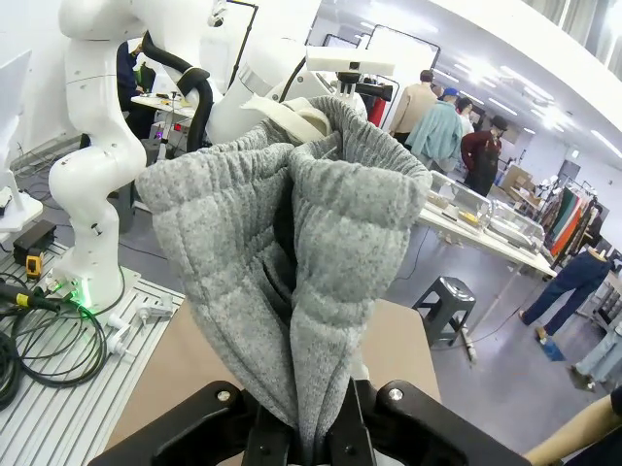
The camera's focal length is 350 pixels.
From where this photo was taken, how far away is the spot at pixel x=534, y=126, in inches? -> Close to 208.1 in.
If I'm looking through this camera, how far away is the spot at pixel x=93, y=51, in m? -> It's roughly 0.553 m from the lens.
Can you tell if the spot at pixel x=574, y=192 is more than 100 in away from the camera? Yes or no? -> yes
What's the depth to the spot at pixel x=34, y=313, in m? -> 0.636 m from the camera.
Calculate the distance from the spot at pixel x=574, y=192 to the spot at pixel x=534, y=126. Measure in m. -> Looks like 2.209 m.
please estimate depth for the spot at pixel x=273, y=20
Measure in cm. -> 330.8 cm or so.
